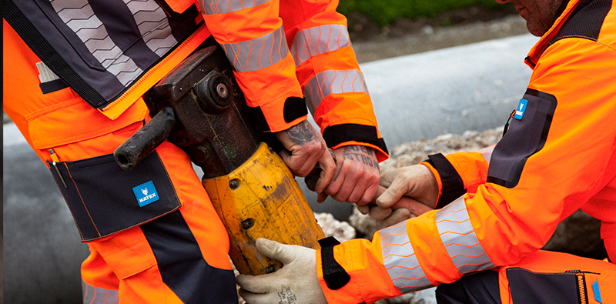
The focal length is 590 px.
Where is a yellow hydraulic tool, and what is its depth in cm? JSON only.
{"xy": [226, 158], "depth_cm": 101.4}
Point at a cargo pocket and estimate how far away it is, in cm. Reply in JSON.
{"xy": [113, 194], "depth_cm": 90.9}
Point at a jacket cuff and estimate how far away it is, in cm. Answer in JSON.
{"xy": [356, 138], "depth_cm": 116.8}
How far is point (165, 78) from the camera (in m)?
0.940
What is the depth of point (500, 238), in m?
0.930
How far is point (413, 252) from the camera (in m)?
0.968
